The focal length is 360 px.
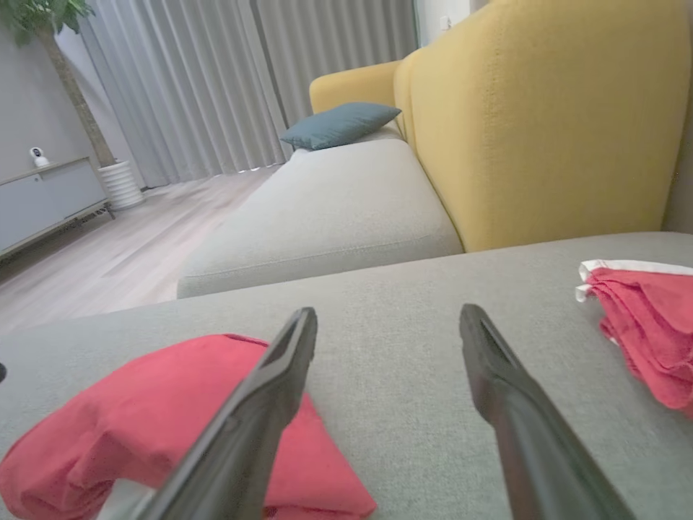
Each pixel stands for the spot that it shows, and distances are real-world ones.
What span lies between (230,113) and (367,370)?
386.8 centimetres

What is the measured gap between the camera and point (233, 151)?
382.7 cm

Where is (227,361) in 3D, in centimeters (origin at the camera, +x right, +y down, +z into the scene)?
(-8.6, 7.4, 26.2)

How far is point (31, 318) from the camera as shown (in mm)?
1571

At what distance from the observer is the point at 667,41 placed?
419 millimetres

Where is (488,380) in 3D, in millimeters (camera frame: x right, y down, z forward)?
(32, 28, 77)

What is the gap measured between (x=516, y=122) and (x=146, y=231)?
250.3 cm

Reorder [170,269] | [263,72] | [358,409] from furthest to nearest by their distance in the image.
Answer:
[263,72], [170,269], [358,409]

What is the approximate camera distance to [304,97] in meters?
3.562

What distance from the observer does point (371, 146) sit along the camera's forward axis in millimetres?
1421

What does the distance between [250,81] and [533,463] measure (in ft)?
12.995

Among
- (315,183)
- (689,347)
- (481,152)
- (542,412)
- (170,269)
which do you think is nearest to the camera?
(542,412)

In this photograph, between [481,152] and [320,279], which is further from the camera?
[481,152]

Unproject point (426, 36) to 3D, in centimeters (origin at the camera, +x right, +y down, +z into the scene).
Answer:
(59.1, -163.0, 265.8)

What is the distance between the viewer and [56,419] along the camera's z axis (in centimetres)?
23.1

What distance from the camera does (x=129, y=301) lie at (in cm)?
149.9

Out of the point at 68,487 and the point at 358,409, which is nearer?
the point at 68,487

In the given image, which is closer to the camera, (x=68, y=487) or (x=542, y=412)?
(x=542, y=412)

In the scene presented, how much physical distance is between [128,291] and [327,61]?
275.9 centimetres

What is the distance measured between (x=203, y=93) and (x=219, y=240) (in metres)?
3.394

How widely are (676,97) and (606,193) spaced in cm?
14.5

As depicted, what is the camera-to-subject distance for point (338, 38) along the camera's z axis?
10.892 ft

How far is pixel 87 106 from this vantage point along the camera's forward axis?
3.197m
